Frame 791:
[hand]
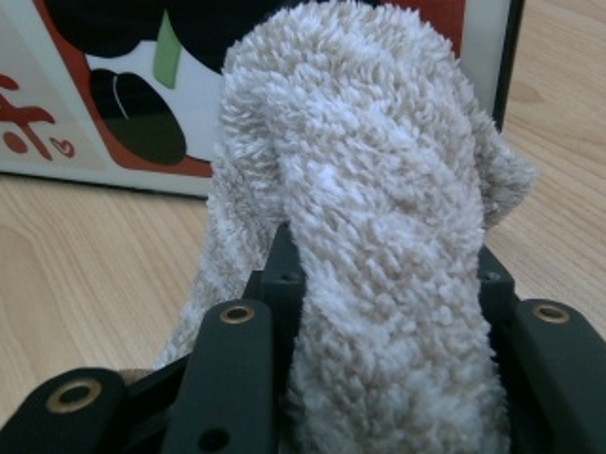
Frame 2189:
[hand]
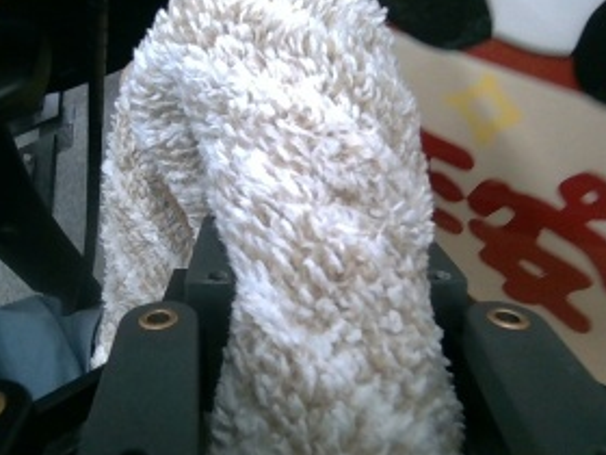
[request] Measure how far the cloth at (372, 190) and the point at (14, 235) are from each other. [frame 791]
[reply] 21.3 cm
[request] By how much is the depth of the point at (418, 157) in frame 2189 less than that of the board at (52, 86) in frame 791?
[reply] 7.9 cm
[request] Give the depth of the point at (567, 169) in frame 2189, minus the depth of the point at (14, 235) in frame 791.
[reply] -9.6 cm
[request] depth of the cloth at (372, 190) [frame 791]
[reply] 7.6 cm
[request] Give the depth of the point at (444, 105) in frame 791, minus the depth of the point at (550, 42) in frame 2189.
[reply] -2.7 cm
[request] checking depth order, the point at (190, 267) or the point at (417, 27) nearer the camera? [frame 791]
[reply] The point at (417, 27)
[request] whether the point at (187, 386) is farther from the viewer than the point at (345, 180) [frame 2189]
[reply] No
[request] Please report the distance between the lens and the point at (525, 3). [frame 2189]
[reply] 10.7 cm
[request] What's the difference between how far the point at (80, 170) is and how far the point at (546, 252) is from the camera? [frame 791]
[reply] 7.0 cm
